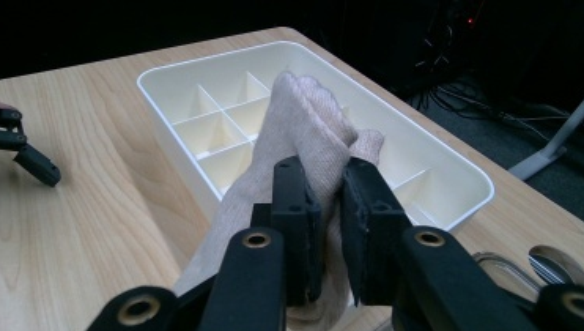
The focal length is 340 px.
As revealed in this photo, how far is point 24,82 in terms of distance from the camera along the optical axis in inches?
17.12

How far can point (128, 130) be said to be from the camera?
1.279 feet

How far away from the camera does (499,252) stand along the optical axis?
0.33 meters

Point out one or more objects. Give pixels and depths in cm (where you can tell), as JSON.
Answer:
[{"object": "tray", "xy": [465, 200], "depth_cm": 30.5}, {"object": "sock", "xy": [306, 122]}]

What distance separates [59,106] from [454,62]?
2.26 m

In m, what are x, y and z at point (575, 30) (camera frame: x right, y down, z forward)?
(1.495, -0.711, 1.781)

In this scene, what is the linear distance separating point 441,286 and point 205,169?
0.28 metres

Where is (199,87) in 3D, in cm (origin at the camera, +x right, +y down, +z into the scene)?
(-10.3, -8.7, 38.0)

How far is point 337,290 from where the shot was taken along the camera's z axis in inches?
4.07

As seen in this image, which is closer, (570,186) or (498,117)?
(570,186)

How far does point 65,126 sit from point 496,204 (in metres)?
0.49

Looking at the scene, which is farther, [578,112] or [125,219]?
[578,112]

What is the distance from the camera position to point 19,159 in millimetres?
298

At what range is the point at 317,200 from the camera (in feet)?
0.31

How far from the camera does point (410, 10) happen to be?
1.39m

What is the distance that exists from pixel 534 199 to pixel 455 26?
189.3 centimetres

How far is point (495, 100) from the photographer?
6.905 ft

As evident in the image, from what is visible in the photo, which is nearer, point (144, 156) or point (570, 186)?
point (144, 156)
